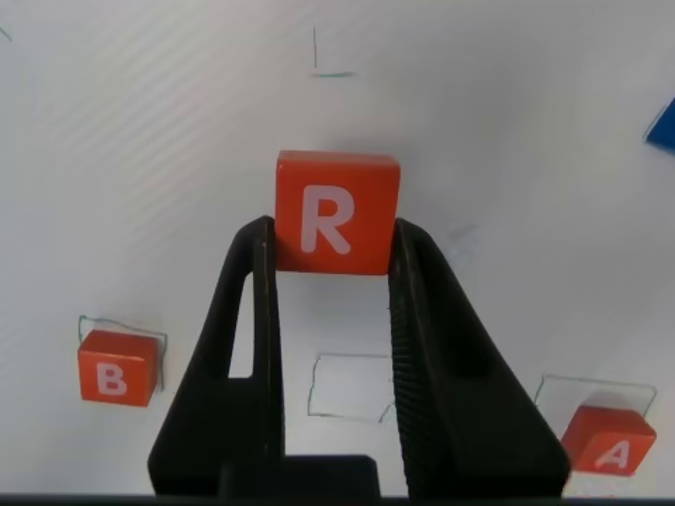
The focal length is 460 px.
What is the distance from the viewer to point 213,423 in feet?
0.233

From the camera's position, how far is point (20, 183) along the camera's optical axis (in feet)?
0.534

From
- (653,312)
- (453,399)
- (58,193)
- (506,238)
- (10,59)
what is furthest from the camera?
(653,312)

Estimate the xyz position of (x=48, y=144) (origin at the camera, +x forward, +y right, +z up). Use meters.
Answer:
(0.157, -0.107, 0.041)

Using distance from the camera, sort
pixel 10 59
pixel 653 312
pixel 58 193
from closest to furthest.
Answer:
pixel 10 59 < pixel 58 193 < pixel 653 312

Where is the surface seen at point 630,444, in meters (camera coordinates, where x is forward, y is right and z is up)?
(0.225, 0.135, -0.089)

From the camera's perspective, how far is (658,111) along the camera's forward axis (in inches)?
6.72

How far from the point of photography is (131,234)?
0.176 metres

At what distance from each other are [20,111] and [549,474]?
18.6 centimetres

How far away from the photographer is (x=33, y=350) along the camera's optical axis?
0.196 m

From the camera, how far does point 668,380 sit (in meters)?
0.229

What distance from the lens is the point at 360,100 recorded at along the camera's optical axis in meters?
0.160

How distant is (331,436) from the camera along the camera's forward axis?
0.759 feet

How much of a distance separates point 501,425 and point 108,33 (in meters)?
0.160

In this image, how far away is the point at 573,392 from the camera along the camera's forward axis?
228mm

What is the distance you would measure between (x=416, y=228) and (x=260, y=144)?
0.247ft

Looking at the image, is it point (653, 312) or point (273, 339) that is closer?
point (273, 339)

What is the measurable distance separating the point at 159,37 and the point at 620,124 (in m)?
0.164

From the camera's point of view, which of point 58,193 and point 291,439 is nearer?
point 58,193

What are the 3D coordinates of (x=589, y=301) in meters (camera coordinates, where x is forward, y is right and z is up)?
(0.205, 0.107, -0.021)

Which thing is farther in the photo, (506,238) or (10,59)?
(506,238)

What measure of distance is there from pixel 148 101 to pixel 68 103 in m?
0.029

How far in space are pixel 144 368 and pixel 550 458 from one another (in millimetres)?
166
